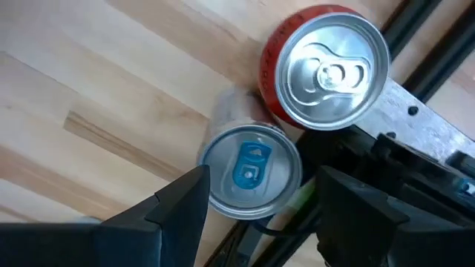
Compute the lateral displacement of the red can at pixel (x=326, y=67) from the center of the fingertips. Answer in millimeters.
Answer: 29 mm to the right
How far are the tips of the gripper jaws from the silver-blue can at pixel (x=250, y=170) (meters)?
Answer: 0.012 m
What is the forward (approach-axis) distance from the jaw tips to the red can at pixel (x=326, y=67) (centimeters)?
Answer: 2.0 cm
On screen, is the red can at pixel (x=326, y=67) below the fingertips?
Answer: no
